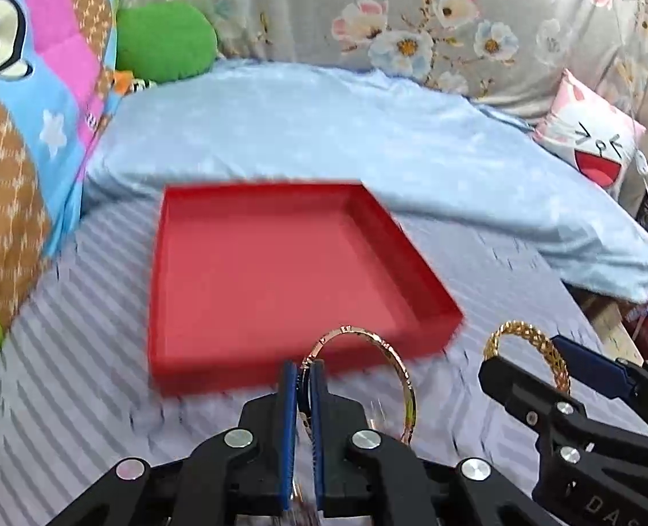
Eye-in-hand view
**Need depth of the point at (542,525) from the camera. Roughly is fine. Write numbers in words.**
Four centimetres

**How big is the depth gap between the point at (407,102) and the point at (324,191)? Roughly is fine. Write numbers in words.**
Fifty-one centimetres

**Give an estimate of the distance between the point at (542,525) and the point at (28,311). Roughly is fine. Write numbers in words.**
Thirty-nine centimetres

**which is deeper the point at (28,311) or the point at (460,283)**
The point at (460,283)

**In this picture, how far from the camera is the point at (188,170)? Roughly is fine. Write numbers in words.**
Forty-three centimetres

**Depth to the point at (141,447), please. Roughly is fine. Write numbers in words.**
Nineteen centimetres

**If you measured straight from the point at (407,102) to the point at (188,170) with a ruler, what would you get? Roughly is fine. Write numbers in words.**
Seventy-six centimetres

